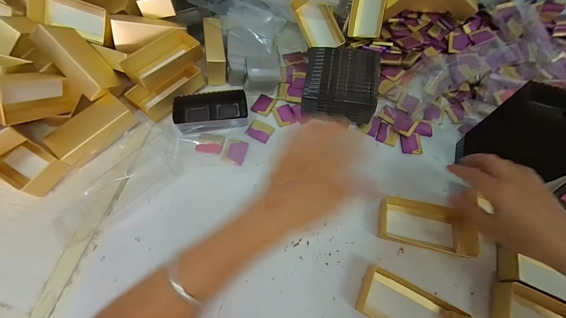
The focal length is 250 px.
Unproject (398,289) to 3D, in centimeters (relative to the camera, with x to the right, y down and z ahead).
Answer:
(14.4, 16.4, 30.7)

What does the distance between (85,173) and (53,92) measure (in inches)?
5.82

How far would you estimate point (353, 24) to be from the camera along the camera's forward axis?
1.592 feet

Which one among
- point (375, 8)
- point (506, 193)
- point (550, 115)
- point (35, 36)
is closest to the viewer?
point (506, 193)

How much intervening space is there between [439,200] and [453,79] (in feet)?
0.796

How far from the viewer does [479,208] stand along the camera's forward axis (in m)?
0.281

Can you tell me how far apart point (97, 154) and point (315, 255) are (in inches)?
14.09

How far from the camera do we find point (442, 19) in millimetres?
494

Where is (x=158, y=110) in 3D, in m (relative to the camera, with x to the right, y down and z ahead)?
(-0.199, -0.078, 0.391)

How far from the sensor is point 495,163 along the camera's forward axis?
0.280m

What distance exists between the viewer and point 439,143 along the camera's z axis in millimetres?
417

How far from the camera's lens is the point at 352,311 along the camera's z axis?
30.1 cm

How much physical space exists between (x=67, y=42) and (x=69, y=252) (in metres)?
0.322

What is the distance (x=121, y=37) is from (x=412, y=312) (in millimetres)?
589

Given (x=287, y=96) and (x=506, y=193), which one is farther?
(x=287, y=96)

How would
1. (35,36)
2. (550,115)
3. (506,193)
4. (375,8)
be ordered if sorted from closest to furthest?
1. (506,193)
2. (550,115)
3. (35,36)
4. (375,8)

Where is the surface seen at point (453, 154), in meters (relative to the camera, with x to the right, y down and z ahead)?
(0.280, -0.007, 0.404)

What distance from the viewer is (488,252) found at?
34.2 centimetres

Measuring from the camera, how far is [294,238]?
33.9 cm

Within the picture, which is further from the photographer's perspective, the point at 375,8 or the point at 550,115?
the point at 375,8

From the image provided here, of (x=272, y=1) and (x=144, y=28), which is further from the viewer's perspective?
(x=272, y=1)

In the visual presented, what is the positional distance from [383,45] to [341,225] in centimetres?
36.0

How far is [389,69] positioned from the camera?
47.2cm
